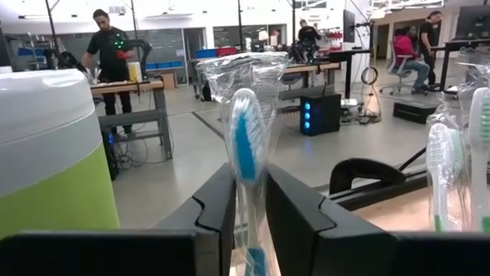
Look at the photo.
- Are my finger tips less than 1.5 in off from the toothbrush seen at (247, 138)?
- Yes
